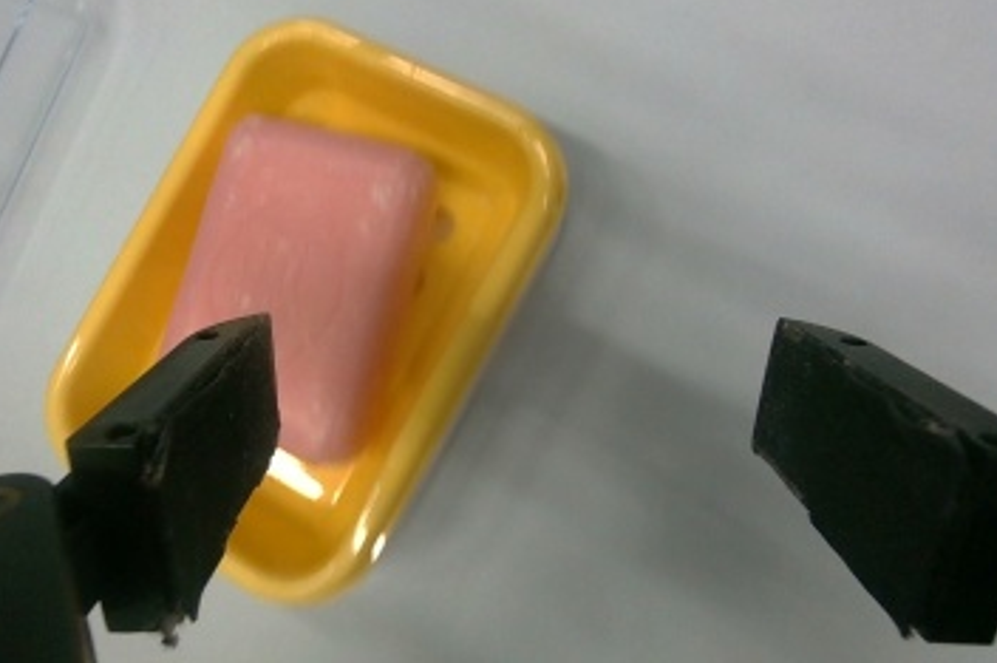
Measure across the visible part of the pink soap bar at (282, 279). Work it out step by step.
Actual size: about 5.2 cm
Edges: (194, 250), (398, 318)
Size in the image = sqrt((398 - 194)^2 + (318 - 250)^2) = 215 px
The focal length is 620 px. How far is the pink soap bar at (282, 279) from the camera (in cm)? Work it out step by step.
Depth = focal length * actual size / size in the image = 620 * 5.2 / 215 = 15.0 cm
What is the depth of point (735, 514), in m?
0.162
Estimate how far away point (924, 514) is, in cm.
6.6
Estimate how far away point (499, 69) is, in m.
0.185
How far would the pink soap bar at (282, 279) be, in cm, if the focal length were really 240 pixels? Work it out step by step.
Depth = focal length * actual size / size in the image = 240 * 5.2 / 215 = 5.8 cm
